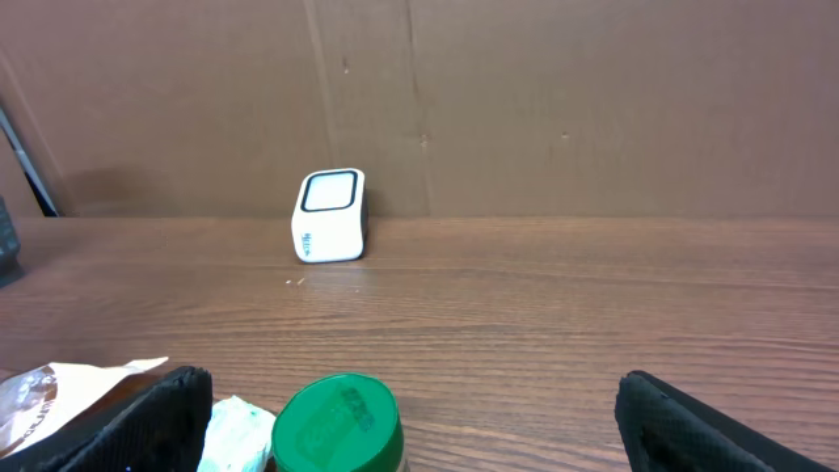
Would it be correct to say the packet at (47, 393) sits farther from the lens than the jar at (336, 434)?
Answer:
Yes.
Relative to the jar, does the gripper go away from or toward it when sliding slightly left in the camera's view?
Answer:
Toward.
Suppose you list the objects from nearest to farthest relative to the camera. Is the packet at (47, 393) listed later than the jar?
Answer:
Yes.
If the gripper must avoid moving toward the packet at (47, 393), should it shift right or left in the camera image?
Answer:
Right.
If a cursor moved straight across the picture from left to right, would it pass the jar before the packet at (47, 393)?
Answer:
No.
